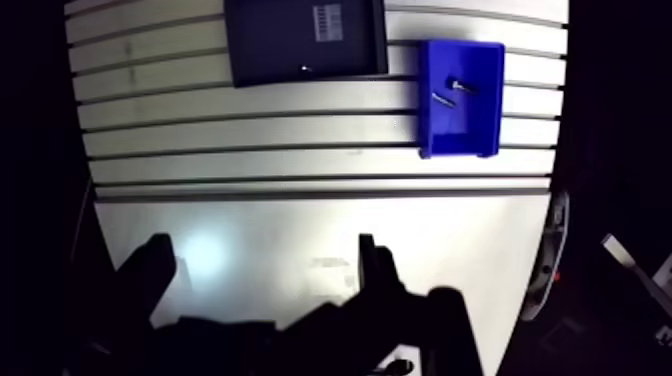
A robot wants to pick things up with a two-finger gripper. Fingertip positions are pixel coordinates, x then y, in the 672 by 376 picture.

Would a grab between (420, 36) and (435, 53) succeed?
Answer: Yes

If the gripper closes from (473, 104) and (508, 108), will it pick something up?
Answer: Yes

